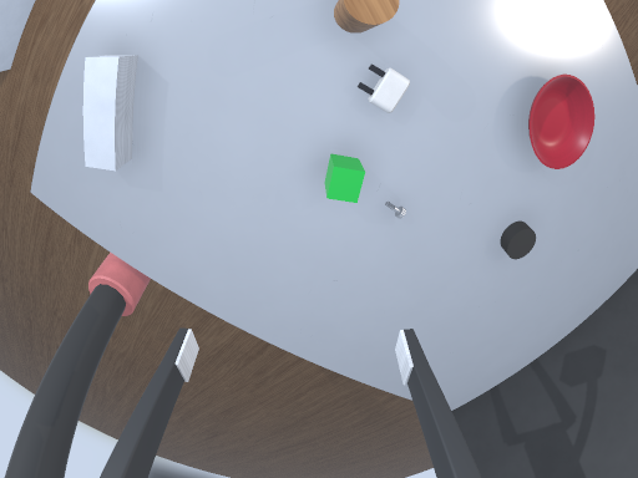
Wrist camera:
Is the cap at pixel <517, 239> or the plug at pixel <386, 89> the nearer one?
the plug
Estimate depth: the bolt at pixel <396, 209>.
~0.353 m
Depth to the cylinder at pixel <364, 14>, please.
~0.178 m
